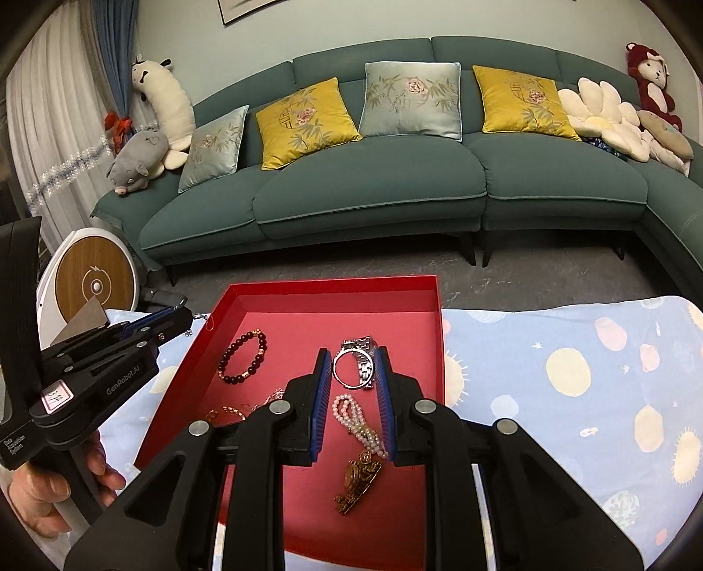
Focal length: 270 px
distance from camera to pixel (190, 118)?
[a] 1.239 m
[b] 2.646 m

a

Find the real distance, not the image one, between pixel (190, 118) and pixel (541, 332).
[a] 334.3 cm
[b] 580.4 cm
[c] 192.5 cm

c

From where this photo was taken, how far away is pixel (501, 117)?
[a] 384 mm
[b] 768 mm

b

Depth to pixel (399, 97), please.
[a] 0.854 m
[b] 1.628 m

a

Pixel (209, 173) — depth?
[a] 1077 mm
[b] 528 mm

a

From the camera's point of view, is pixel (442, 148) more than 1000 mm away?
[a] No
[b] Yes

a

